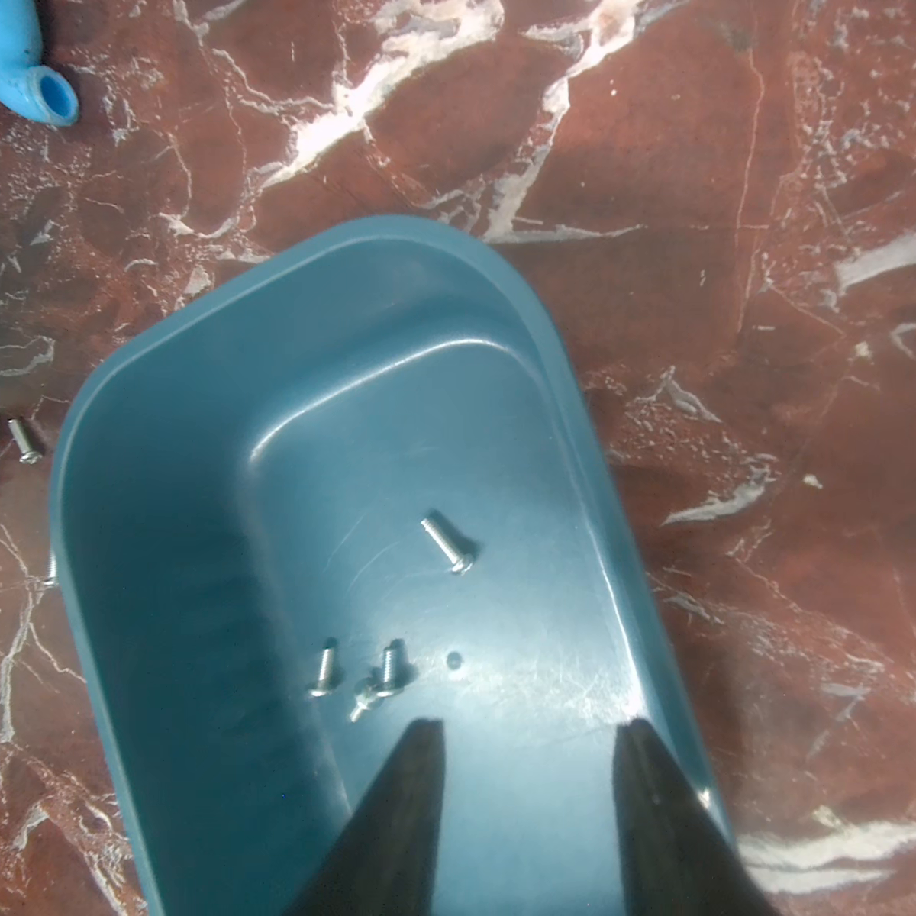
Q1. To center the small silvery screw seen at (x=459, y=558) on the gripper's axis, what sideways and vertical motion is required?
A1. It's 2.6 cm to the left and 2.9 cm down in the gripper's frame.

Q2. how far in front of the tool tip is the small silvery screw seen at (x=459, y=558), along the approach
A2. Still 8.9 cm.

